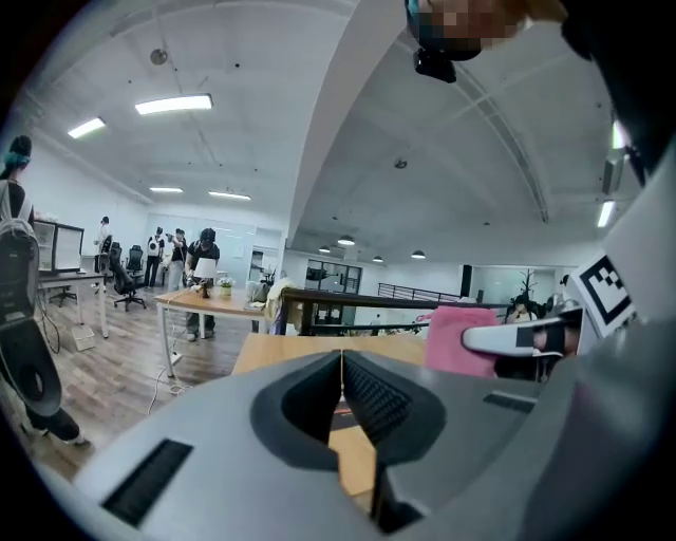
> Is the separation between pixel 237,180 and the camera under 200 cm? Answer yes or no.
No
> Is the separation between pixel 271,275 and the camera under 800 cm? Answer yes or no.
Yes
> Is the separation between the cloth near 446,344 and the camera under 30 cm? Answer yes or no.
Yes
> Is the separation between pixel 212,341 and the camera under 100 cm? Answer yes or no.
No
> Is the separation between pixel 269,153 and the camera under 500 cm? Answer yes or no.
Yes
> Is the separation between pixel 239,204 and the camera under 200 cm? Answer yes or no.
No
